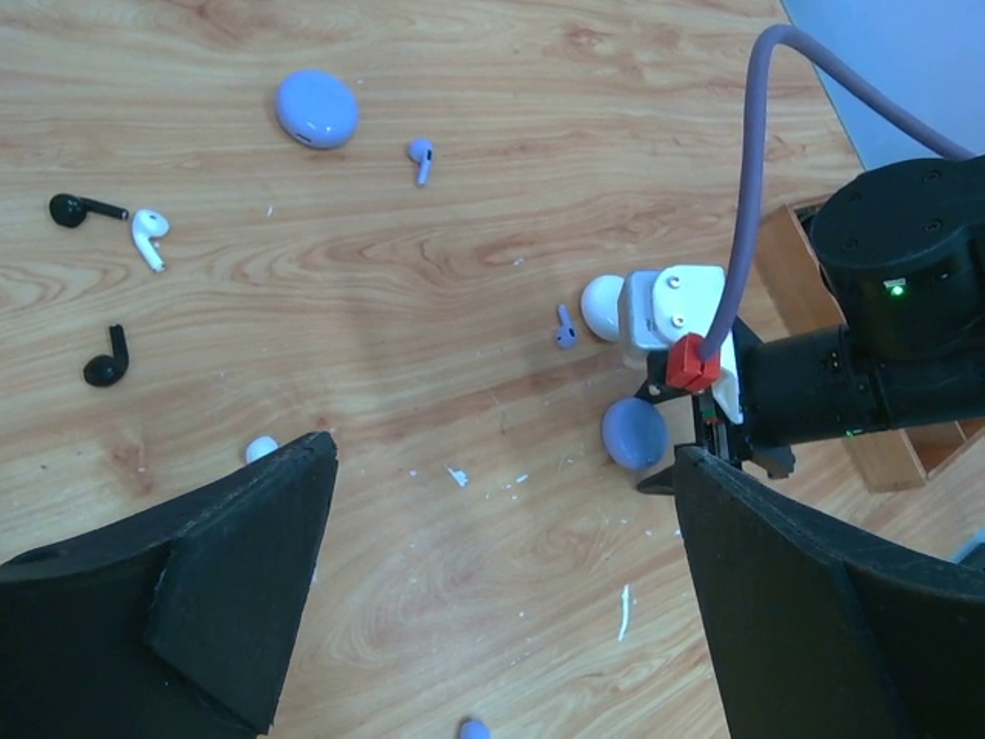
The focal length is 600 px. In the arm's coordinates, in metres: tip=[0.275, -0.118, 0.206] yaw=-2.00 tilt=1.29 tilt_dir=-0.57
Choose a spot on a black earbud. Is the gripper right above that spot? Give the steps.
Black earbud: pixel (103, 370)
Going straight down, the gripper lands at: (340, 536)
Gap right in the image ≈ -0.122 m
Gap up in the image ≈ 0.065 m
Image right, in the arm's axes = (cos(yaw), sin(yaw)) = (cos(-2.00), sin(-2.00)) = (-0.416, -0.909)
Image up, in the arm's axes = (-sin(yaw), cos(yaw)) = (0.909, -0.416)
Move = gap right × image right + gap up × image up = -0.122 × (-0.416, -0.909) + 0.065 × (0.909, -0.416) = (0.110, 0.084) m
New position = tip + move = (0.275, -0.118) + (0.110, 0.084) = (0.385, -0.034) m
Distance to move = √(0.110² + 0.084²) = 0.138 m
Lined up (within 0.02 m)? 0.138 ≥ 0.02, so no
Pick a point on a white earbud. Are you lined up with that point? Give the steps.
White earbud: pixel (148, 227)
Going straight down, the gripper lands at: (340, 536)
Gap right in the image ≈ -0.120 m
Gap up in the image ≈ 0.145 m
Image right, in the arm's axes = (cos(yaw), sin(yaw)) = (cos(-2.00), sin(-2.00)) = (-0.416, -0.909)
Image up, in the arm's axes = (-sin(yaw), cos(yaw)) = (0.909, -0.416)
Move = gap right × image right + gap up × image up = -0.120 × (-0.416, -0.909) + 0.145 × (0.909, -0.416) = (0.182, 0.049) m
New position = tip + move = (0.275, -0.118) + (0.182, 0.049) = (0.457, -0.069) m
Distance to move = √(0.182² + 0.049²) = 0.188 m
Lined up (within 0.02 m)? 0.188 ≥ 0.02, so no
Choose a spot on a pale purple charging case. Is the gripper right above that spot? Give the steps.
Pale purple charging case: pixel (316, 107)
Going straight down, the gripper lands at: (340, 536)
Gap right in the image ≈ -0.051 m
Gap up in the image ≈ 0.246 m
Image right, in the arm's axes = (cos(yaw), sin(yaw)) = (cos(-2.00), sin(-2.00)) = (-0.416, -0.909)
Image up, in the arm's axes = (-sin(yaw), cos(yaw)) = (0.909, -0.416)
Move = gap right × image right + gap up × image up = -0.051 × (-0.416, -0.909) + 0.246 × (0.909, -0.416) = (0.245, -0.056) m
New position = tip + move = (0.275, -0.118) + (0.245, -0.056) = (0.520, -0.174) m
Distance to move = √(0.245² + (-0.056)²) = 0.251 m
Lined up (within 0.02 m)? 0.251 ≥ 0.02, so no
